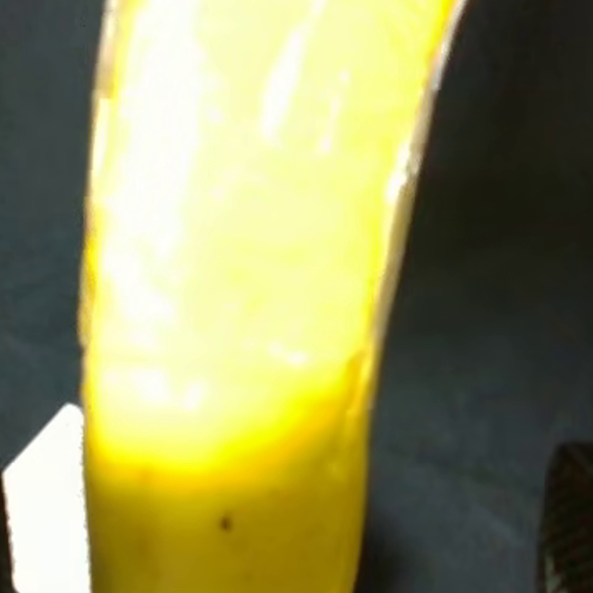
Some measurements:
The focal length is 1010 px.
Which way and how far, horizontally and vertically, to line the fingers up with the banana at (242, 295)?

Move the gripper 0.3 centimetres left and 3.9 centimetres up.

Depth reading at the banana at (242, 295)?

Estimated at 9.2 centimetres.

